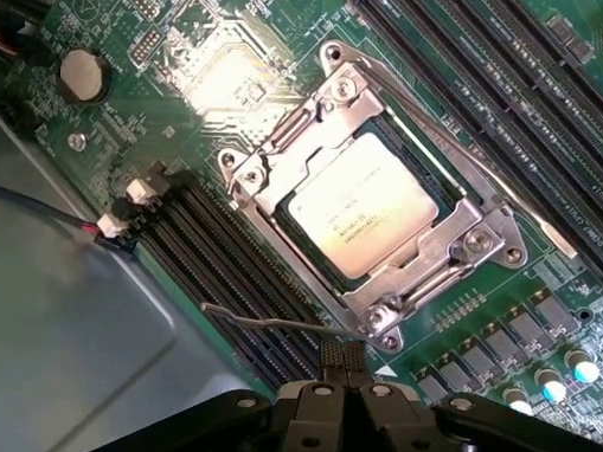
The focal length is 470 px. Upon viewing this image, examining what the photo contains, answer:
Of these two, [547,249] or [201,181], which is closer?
[547,249]

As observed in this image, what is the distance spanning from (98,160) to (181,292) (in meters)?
0.07

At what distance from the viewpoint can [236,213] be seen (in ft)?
0.60

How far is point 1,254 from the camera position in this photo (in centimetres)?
15.7

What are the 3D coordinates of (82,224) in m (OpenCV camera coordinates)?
(-0.087, -0.001, 0.186)

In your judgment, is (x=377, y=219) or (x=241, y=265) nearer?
(x=377, y=219)

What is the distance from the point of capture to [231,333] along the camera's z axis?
0.19 metres

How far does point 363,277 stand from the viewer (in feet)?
0.56

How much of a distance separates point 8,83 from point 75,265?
0.287 ft

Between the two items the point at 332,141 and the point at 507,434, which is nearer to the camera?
the point at 507,434

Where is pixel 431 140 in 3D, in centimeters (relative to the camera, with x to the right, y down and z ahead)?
(4.3, -2.9, 15.4)

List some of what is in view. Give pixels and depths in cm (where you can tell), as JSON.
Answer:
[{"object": "thin socket lever wire", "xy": [270, 322]}, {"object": "cpu", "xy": [361, 210], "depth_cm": 16.0}]

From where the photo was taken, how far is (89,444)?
0.14 meters

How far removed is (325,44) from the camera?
0.16m

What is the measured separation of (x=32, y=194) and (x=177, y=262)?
0.06 meters

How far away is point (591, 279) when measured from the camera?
0.15 meters

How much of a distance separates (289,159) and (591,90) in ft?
0.32

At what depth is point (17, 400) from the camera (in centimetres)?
13.0
